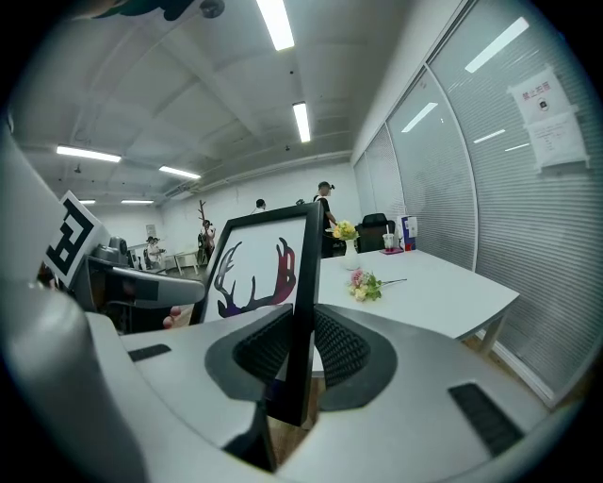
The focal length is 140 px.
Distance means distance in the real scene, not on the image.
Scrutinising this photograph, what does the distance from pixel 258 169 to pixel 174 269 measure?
5.096 meters

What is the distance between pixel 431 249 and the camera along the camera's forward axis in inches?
50.92

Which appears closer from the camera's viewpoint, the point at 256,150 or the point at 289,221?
the point at 289,221

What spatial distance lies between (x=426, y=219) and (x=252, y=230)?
188.3 cm

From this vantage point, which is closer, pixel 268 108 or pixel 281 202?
pixel 268 108

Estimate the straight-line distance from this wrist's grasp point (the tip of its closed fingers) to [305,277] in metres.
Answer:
0.024

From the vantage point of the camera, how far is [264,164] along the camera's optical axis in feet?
13.023

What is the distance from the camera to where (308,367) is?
9.2cm

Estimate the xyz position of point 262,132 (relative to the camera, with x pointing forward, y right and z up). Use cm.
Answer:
(316.8, -111.6, 271.8)

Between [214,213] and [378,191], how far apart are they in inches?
202.09

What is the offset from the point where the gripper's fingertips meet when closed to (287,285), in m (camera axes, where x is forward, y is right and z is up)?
(0.019, -0.009, 0.008)

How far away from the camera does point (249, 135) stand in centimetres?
315.0

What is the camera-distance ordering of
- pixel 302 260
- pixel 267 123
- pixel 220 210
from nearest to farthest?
pixel 302 260 < pixel 267 123 < pixel 220 210

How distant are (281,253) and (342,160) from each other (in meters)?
4.828

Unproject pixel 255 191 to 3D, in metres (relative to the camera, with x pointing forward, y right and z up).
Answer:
(4.437, -1.619, 1.460)

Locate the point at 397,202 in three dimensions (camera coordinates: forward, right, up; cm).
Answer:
(196.2, 143.4, 52.8)

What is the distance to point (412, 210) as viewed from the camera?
160.7cm

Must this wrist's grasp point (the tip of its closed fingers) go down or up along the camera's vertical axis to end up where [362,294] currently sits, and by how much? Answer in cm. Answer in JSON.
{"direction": "down", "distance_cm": 19.0}

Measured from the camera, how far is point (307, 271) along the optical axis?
0.406 feet

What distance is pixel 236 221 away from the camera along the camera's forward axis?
0.609ft

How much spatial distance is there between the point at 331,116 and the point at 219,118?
2.696 metres

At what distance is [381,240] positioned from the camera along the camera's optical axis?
182.8 cm

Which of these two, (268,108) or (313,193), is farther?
(313,193)

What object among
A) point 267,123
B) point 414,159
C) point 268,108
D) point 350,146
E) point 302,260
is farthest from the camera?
point 350,146

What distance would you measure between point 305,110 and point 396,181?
187.5 cm

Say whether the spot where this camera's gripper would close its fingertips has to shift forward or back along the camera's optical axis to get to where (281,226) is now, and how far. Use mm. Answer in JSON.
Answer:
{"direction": "forward", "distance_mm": 47}

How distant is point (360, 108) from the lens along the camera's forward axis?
7.296ft
